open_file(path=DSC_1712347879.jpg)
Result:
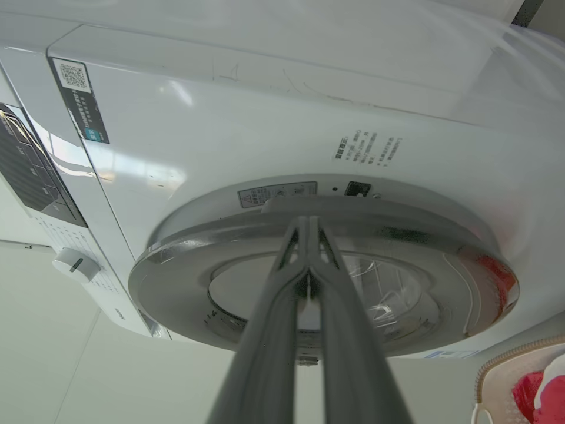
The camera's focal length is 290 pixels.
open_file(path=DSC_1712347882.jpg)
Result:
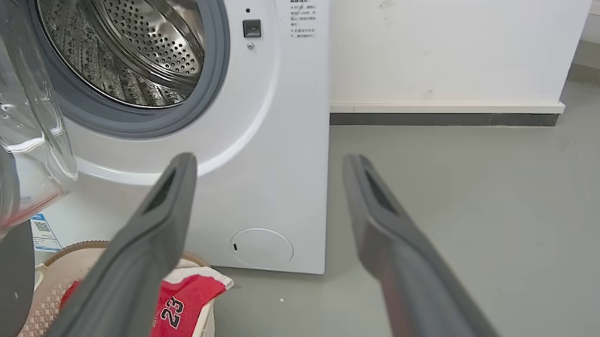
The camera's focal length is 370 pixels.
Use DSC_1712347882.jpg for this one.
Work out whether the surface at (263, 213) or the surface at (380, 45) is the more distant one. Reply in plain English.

For the surface at (263, 213) versus the surface at (380, 45), the deeper object is the surface at (380, 45).

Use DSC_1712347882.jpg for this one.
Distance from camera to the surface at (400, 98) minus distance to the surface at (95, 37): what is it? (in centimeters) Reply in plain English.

Compared with the surface at (95, 37), the surface at (400, 98) is farther from the lens by 31.6 cm.

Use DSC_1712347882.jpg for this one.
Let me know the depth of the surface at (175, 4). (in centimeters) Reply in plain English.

The distance from the camera to the surface at (175, 4) is 79.0 cm.

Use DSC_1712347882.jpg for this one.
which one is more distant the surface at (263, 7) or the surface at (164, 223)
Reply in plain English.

Looking at the surface at (263, 7) and the surface at (164, 223), the one further back is the surface at (263, 7).

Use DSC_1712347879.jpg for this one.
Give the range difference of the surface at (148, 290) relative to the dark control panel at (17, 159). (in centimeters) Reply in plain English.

The range offset of the surface at (148, 290) beyond the dark control panel at (17, 159) is 7.5 cm.

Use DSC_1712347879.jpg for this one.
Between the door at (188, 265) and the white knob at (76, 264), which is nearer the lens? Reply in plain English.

Depth-wise, of the white knob at (76, 264) and the door at (188, 265), the nearer is the door.

